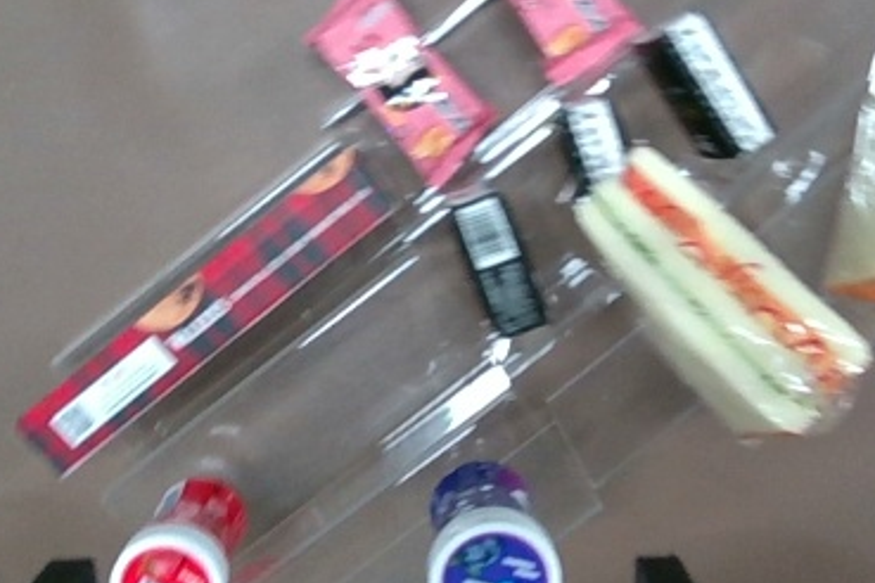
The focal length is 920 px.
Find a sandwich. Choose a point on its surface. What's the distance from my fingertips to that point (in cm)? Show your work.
Where the fingertips would meet: pixel (375, 566), depth ≈ 15.5 cm
Sandwich: pixel (741, 328), depth ≈ 37.4 cm
Forward = object depth − fingertip depth = 37.4 − 15.5 = 21.9 cm
Right of the fingertips ≈ 13.6 cm
Down from the fingertips ≈ -2.2 cm
Total distance = √(forward² + right² + down²) = √(21.9² + 13.6² + (-2.2)²) = 25.9 cm
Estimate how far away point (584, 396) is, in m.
0.607
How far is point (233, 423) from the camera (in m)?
0.604
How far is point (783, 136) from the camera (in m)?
0.588
